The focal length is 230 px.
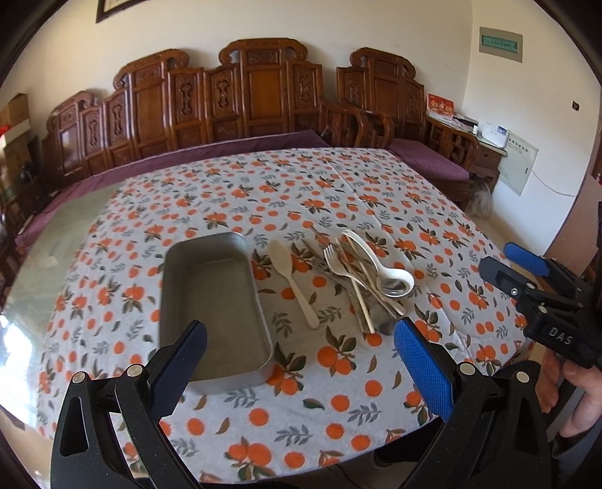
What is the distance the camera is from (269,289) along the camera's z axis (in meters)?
0.33

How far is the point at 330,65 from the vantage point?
42.84 inches

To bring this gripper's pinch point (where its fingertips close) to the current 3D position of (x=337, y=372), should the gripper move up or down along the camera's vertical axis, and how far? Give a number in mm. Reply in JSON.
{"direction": "down", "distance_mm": 100}

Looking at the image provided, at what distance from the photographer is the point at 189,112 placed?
3.413 ft

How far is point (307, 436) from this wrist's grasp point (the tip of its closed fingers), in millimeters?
164

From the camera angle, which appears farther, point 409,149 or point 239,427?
point 409,149

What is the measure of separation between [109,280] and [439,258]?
2.021ft

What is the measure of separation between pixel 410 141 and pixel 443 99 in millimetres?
576

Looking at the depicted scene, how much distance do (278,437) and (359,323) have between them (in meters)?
0.17

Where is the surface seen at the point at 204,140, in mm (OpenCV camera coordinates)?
(-565, -681, 1153)

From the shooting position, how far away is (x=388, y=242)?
1.335ft

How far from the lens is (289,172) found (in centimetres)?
59.6

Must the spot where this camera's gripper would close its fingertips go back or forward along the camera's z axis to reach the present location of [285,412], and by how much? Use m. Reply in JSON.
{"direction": "forward", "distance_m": 0.076}

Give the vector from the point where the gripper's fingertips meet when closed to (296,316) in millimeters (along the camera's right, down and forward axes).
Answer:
(-5, 45, 165)

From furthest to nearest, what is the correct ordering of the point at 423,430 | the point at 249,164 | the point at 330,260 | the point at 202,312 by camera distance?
the point at 249,164
the point at 330,260
the point at 202,312
the point at 423,430

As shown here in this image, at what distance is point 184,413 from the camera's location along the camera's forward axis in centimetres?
19.1

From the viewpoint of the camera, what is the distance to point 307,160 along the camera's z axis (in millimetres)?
662

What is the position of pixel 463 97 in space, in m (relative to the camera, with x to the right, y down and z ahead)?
(1.430, -1.392, 1.284)

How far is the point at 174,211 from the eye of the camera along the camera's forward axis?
462 millimetres

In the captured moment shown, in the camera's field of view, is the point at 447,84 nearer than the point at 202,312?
No

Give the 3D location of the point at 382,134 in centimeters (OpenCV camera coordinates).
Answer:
(39.4, -59.0, 96.0)

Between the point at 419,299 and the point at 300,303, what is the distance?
18.2 cm

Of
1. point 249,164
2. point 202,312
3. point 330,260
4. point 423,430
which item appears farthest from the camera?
point 249,164

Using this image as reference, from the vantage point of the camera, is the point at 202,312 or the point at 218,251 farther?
the point at 218,251

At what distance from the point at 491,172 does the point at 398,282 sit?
1731 mm

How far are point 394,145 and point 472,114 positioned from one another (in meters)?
1.10

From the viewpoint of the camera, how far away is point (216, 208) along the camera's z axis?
46.6cm
